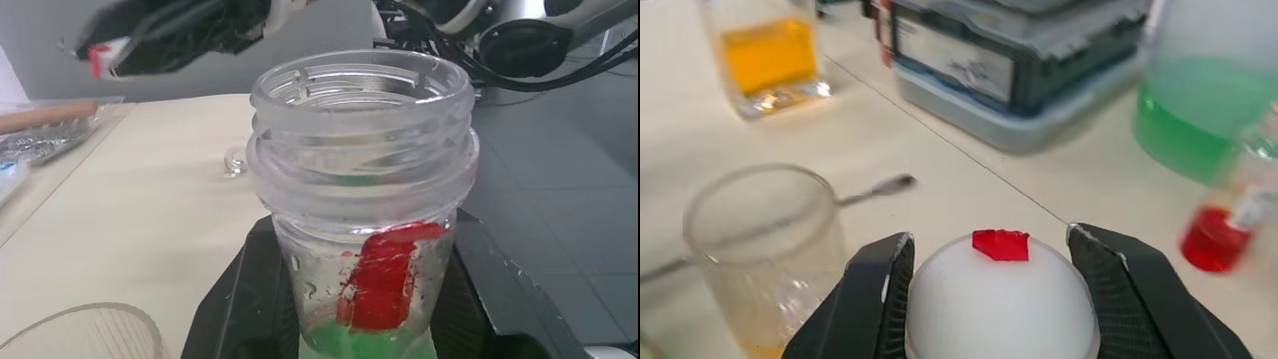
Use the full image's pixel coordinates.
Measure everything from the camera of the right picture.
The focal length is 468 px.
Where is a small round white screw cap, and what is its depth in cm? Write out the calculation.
Position in the image: (1003, 327)
Opposite edges: (907, 342), (1099, 342)
Span in the image = 1099 - 907 = 192 px
Actual span ≈ 3.4 cm
Depth = focal length · actual span / span in the image = 468 · 3.4 / 192 = 8.3 cm
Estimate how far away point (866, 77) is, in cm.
50.5
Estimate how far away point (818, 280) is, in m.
0.211
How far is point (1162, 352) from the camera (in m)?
0.061
